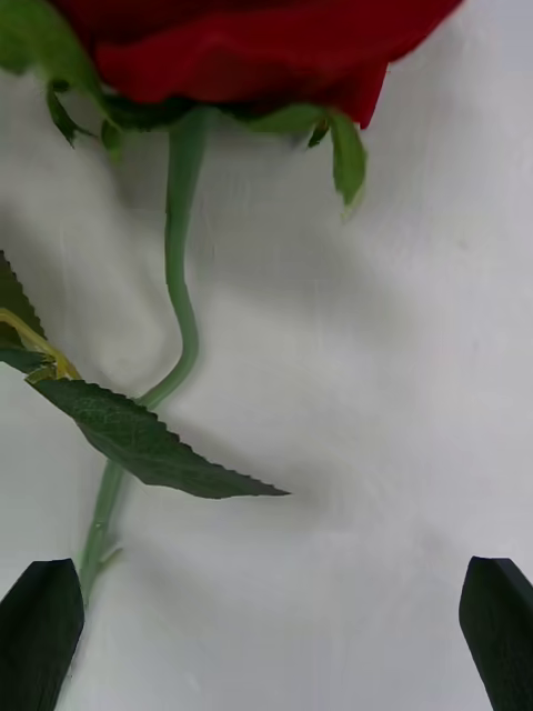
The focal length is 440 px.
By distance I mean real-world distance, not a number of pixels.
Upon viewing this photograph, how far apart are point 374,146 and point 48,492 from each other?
13.8cm

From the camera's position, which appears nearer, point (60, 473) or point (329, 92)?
point (329, 92)

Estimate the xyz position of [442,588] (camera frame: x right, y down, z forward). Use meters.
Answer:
(0.062, 0.079, 0.148)

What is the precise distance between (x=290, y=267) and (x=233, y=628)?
0.128m

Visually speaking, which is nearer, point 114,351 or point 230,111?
point 230,111

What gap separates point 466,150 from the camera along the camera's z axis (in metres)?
0.106

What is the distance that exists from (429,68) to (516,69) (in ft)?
0.067

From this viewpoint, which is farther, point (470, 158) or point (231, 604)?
point (231, 604)

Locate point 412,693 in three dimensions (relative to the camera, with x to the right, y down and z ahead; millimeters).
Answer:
(58, 128, 164)

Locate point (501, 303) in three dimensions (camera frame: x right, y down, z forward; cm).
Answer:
(6.5, -1.4, 11.8)

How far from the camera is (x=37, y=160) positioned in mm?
108

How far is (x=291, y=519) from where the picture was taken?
0.459 ft

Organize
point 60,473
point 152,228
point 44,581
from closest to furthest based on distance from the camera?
point 44,581 < point 152,228 < point 60,473

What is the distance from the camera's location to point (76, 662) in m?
0.161

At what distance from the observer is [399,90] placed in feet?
0.336

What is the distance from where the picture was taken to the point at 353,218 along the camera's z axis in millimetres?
111

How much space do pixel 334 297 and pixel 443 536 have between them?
0.288ft

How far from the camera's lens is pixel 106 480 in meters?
0.136

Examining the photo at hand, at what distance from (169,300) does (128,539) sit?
0.268ft

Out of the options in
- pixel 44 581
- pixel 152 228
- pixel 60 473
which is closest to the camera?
pixel 44 581

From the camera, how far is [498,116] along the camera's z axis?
104 millimetres

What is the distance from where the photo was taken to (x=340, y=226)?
0.368 feet
